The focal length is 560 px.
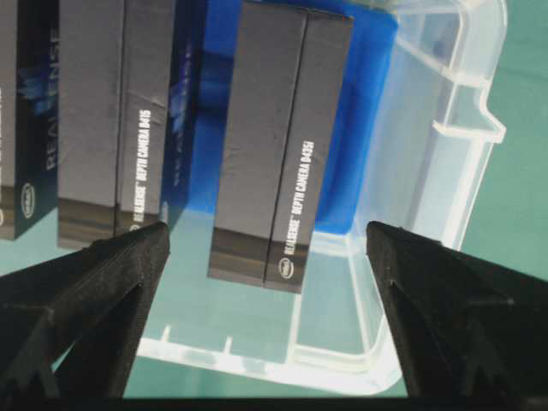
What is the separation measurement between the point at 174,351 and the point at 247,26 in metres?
0.16

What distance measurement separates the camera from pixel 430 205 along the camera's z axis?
0.23 m

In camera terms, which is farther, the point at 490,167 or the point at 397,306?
the point at 490,167

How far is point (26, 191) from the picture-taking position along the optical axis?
311 mm

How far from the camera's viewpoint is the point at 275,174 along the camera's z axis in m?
0.28

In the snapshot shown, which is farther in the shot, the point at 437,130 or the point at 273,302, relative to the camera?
the point at 273,302

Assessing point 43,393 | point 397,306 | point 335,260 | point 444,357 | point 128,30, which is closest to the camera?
point 43,393

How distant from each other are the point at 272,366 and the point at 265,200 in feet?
0.27

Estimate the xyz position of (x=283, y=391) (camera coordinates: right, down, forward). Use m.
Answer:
(0.011, 0.151, 0.470)

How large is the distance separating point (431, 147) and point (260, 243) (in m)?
0.10

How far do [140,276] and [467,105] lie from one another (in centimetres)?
14.3

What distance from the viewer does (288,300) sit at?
312 millimetres

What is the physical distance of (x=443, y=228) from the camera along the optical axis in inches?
9.17

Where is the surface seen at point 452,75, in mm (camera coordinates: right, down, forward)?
(70, -53, 215)

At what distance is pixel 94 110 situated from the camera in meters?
0.28

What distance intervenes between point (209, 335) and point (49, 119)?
0.16 metres

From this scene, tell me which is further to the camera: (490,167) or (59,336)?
(490,167)

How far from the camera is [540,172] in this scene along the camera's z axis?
38.2 cm

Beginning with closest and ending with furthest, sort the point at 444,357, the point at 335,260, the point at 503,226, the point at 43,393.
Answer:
the point at 43,393
the point at 444,357
the point at 335,260
the point at 503,226

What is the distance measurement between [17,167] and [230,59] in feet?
0.47

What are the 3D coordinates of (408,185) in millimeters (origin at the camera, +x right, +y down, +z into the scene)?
(64, -13, 261)

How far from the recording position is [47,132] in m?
0.33

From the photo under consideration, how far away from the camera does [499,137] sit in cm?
21.8
